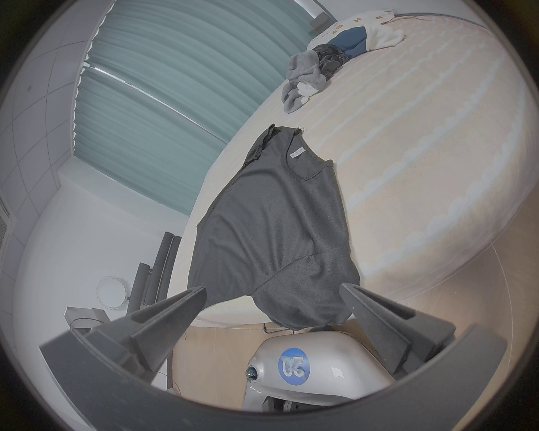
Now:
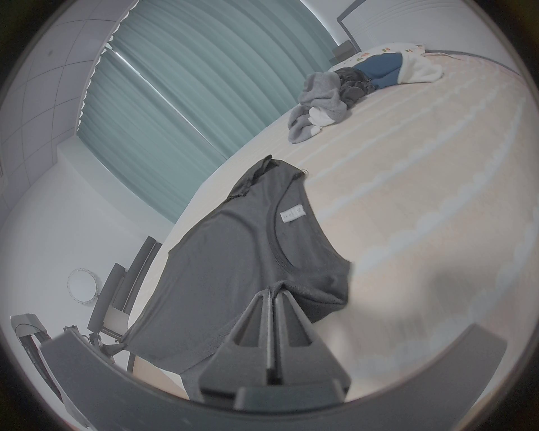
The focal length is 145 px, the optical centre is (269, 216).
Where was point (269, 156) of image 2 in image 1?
[273, 125]
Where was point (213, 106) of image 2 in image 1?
[205, 96]
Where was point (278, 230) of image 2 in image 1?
[290, 164]
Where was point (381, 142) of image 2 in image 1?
[349, 98]
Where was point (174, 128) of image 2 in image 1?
[172, 125]
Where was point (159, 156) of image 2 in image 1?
[161, 154]
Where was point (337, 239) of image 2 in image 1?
[326, 155]
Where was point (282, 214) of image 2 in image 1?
[291, 154]
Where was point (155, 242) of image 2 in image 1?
[173, 235]
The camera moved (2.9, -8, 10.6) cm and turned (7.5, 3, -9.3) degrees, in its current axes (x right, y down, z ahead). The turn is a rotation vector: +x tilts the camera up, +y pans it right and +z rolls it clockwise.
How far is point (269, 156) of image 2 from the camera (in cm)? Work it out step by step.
In image 1: (273, 125)
Lens distortion: too large to triangulate
Estimated depth ≈ 34.3 cm
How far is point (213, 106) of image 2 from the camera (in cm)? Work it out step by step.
In image 1: (205, 96)
Lens distortion: too large to triangulate
Estimated depth ≈ 122.6 cm
